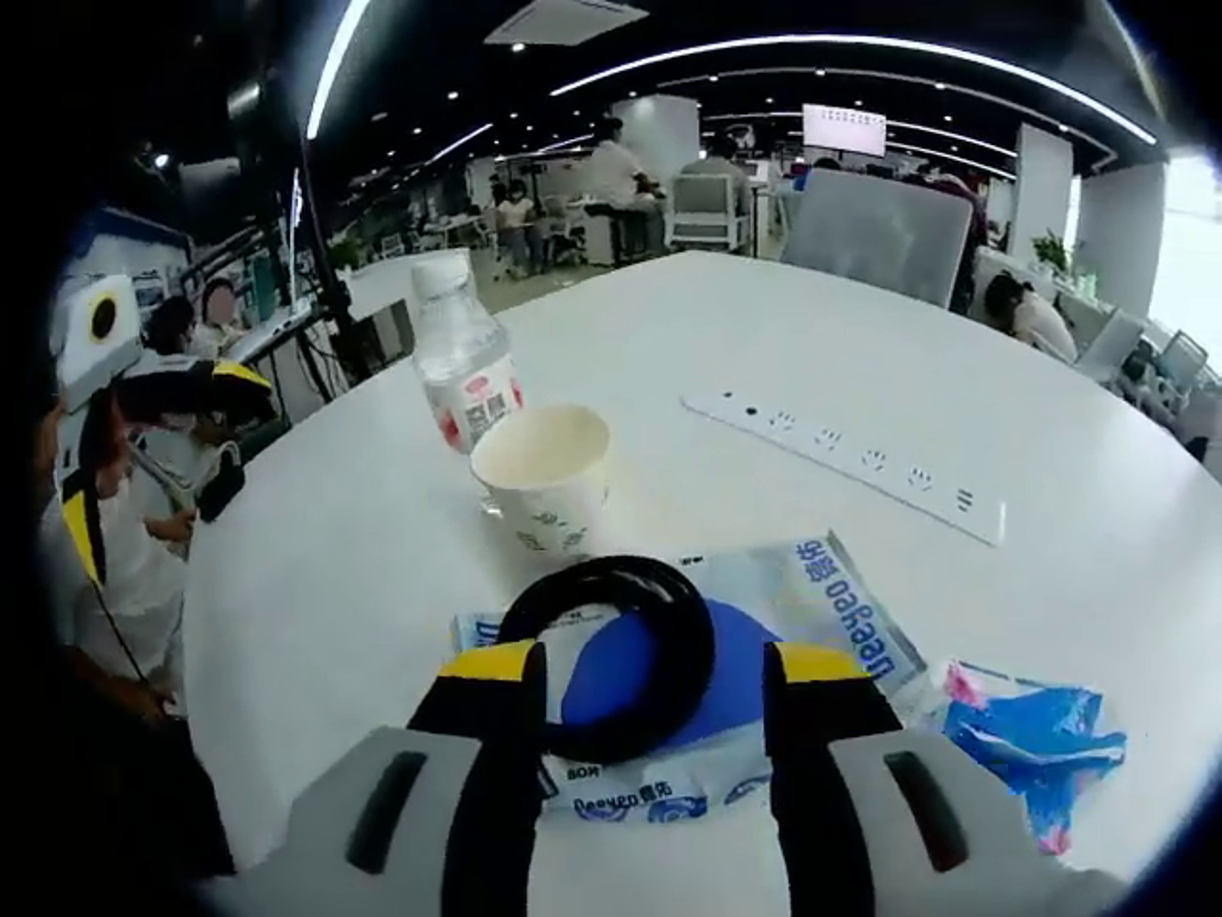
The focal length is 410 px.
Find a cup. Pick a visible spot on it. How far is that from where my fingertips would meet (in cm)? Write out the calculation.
Where the fingertips would meet: at (680, 633), depth ≈ 12.8 cm
Cup: at (541, 463), depth ≈ 22.7 cm
Forward = object depth - fingertip depth = 22.7 - 12.8 = 9.9 cm
Right of the fingertips ≈ -7.2 cm
Down from the fingertips ≈ -5.9 cm
Distance = √(forward² + right² + down²) = √(9.9² + (-7.2)² + (-5.9)²) = 13.6 cm
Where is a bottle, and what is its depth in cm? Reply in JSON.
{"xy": [464, 363], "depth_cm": 20.9}
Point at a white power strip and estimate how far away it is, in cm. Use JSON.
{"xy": [909, 482], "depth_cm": 27.8}
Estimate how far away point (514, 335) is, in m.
0.56
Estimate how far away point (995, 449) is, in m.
0.30
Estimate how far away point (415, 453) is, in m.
0.36
